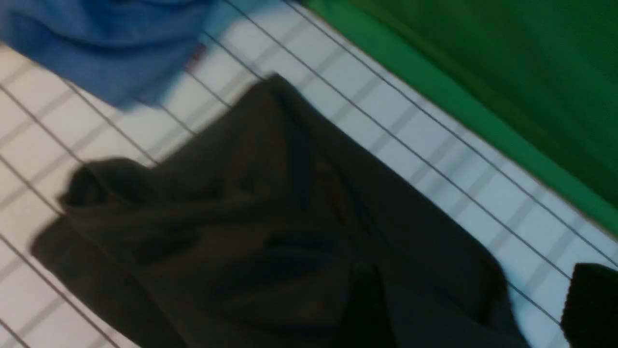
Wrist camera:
Prompt: Along the viewing direction, how far away is the point at (55, 162)? (in millimetres) Reply in plain English.
Response: From where the picture was taken, the point at (55, 162) is about 361 mm away.

Prompt: Can you measure the point at (393, 164) to the point at (64, 319)? (in millimetres) Reply in plain English.
Response: The direct distance between the point at (393, 164) and the point at (64, 319) works out to 288 mm.

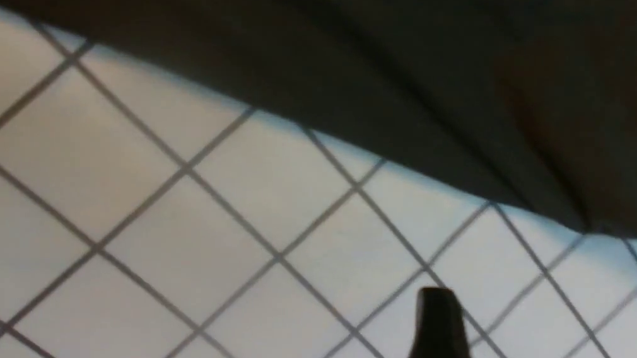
Prompt: Along the viewing direction, how far away is the point at (569, 145)? (in millimetres) Reply in plain English.
Response: From where the picture was taken, the point at (569, 145) is about 242 mm away.

Prompt: Can you measure the point at (508, 29) to the point at (56, 176)? (in millimetres) Reply in plain English.
Response: The direct distance between the point at (508, 29) and the point at (56, 176) works out to 174 mm.

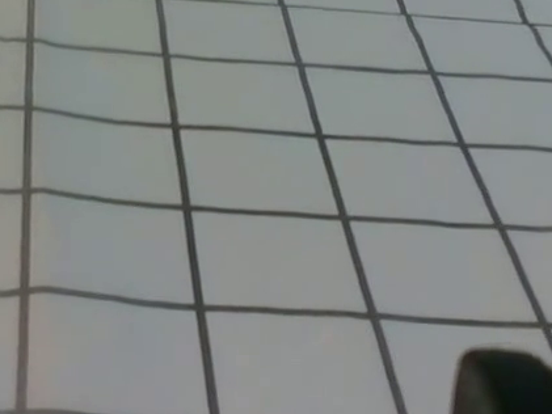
Prompt: Along the viewing direction, how far away is the point at (544, 379)? (in millimetres) Reply in plain English.
Response: From where the picture was taken, the point at (544, 379) is about 107 mm away.

Prompt: Can you measure the point at (36, 185) to the point at (190, 72)? (in millimetres) Reply in plain English.
Response: The direct distance between the point at (36, 185) and the point at (190, 72) works out to 84 mm.

